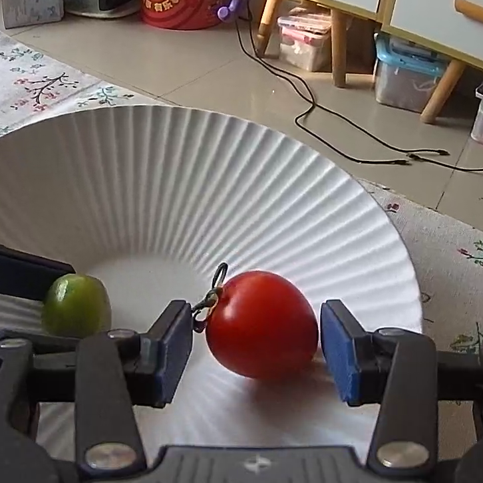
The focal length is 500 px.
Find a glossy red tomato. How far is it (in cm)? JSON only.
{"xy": [263, 324], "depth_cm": 13.7}
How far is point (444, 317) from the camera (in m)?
0.215
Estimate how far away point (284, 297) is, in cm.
14.2
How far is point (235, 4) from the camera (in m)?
1.157
